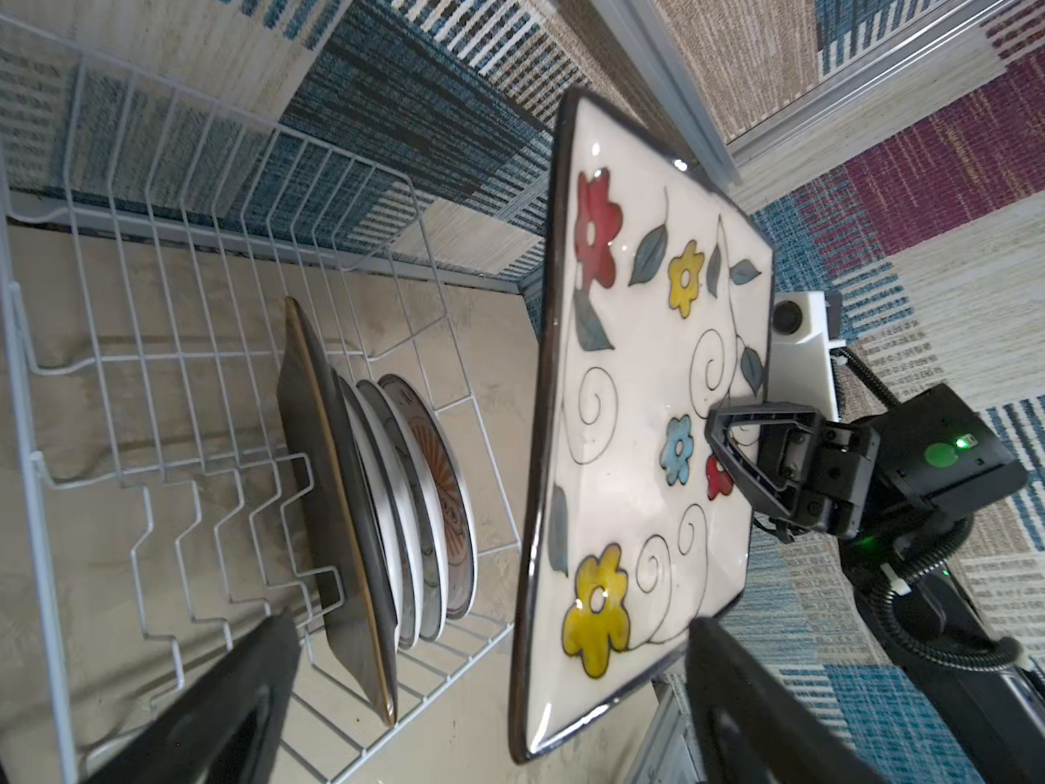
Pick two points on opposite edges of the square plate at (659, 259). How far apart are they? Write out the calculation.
Real size ≈ 21.4 cm
Edges: (625, 695), (669, 155)
Apparent size = √((669 - 625)² + (695 - 155)²) = 542 px
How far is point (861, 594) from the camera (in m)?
0.312
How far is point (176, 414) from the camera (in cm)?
35.8
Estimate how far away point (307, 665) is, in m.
0.372
